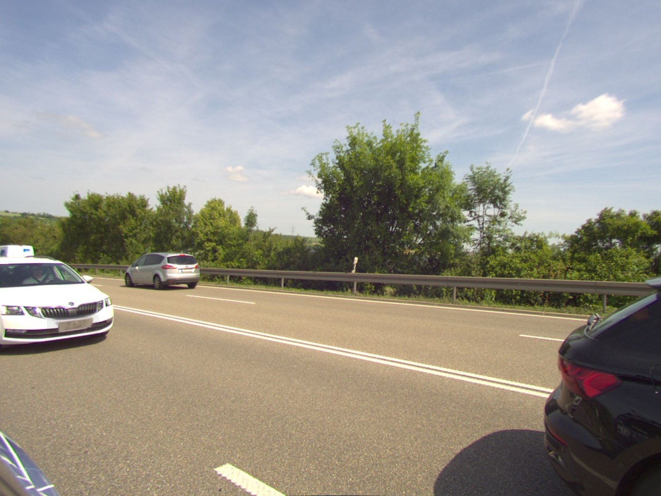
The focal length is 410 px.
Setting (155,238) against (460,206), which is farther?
(155,238)

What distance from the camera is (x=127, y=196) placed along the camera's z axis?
3696 cm

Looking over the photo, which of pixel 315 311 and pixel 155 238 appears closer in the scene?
pixel 315 311

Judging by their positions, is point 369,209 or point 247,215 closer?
point 369,209

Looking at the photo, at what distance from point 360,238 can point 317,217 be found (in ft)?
10.8

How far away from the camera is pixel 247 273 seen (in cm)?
1933

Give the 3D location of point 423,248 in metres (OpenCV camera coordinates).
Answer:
(3.78, 0.01, 16.61)

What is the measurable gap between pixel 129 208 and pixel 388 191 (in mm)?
26013

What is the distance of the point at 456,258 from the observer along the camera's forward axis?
18.0 meters

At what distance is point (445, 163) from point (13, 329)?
52.1ft

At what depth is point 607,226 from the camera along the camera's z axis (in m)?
13.0

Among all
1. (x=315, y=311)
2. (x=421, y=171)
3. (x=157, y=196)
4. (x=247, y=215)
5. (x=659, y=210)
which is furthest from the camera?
(x=157, y=196)

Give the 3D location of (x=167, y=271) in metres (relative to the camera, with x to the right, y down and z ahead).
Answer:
(-6.96, 0.97, 17.81)

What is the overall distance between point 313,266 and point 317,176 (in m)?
4.44

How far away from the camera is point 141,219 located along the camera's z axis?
35.1m

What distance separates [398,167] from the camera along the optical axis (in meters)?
16.0

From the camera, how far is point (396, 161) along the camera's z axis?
16239 mm

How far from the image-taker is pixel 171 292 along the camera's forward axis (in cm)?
1797

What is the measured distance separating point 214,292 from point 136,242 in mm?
21979

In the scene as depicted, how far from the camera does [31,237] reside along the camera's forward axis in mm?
52097

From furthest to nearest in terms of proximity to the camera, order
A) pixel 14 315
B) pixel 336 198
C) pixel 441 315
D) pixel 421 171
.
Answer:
pixel 336 198, pixel 421 171, pixel 441 315, pixel 14 315

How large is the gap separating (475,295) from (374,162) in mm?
6328

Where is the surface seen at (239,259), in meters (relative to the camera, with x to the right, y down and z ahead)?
(-5.22, 0.63, 23.79)
